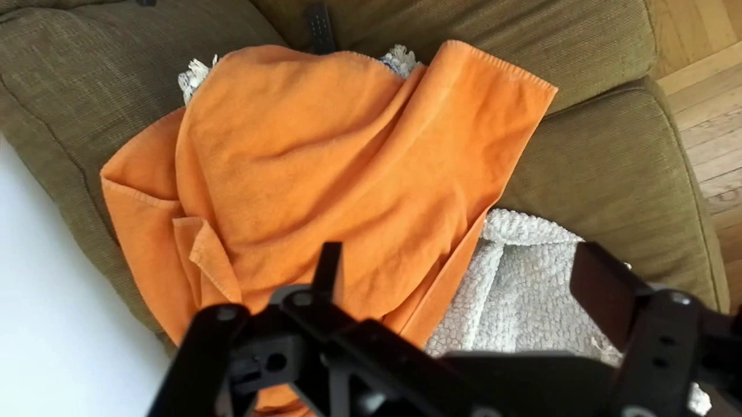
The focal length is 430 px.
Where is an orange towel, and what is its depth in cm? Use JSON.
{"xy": [330, 151], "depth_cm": 62.2}
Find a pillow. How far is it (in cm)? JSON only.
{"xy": [193, 79], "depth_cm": 60.3}
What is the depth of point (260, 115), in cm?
58.6
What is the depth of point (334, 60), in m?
0.674
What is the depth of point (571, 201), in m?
0.829
